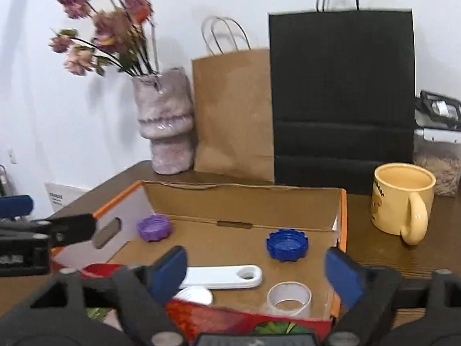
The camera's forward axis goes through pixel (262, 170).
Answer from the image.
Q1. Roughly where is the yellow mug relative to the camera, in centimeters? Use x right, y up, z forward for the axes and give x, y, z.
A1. (19.4, -2.9, 36.5)

